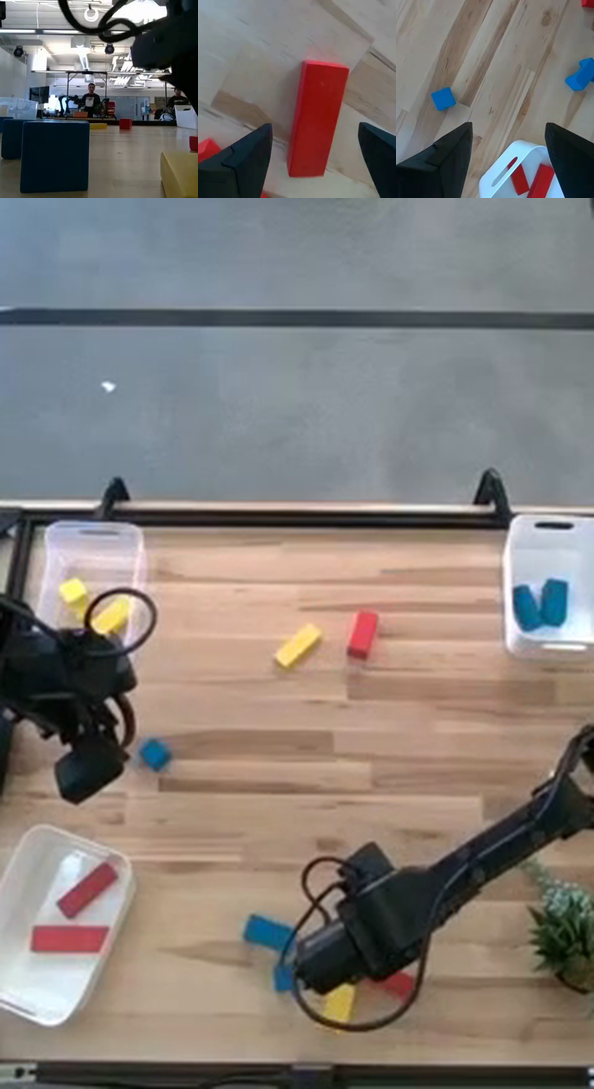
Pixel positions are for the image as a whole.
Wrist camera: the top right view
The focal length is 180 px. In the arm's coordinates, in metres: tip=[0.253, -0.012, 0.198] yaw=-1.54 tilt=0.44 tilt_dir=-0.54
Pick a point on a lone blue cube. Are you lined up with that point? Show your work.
Lone blue cube: pixel (443, 98)
Where the gripper would land: (471, 113)
Error right in the picture ≈ -0.047 m
Error up in the picture ≈ 0.027 m
Picture right, in the arm's axes = (cos(yaw), sin(yaw)) = (cos(-1.54), sin(-1.54)) = (0.031, -1.000)
Picture up, in the arm's axes = (-sin(yaw), cos(yaw)) = (1.000, 0.031)
Move = error right × picture right + error up × picture up = -0.047 × (0.031, -1.000) + 0.027 × (1.000, 0.031) = (0.026, 0.048) m
Target = tip + move = (0.253, -0.012) + (0.026, 0.048) = (0.279, 0.036) m
Distance to move = √(0.026² + 0.048²) = 0.055 m
Lined up (within 0.02 m)? 0.055 ≥ 0.02, so no
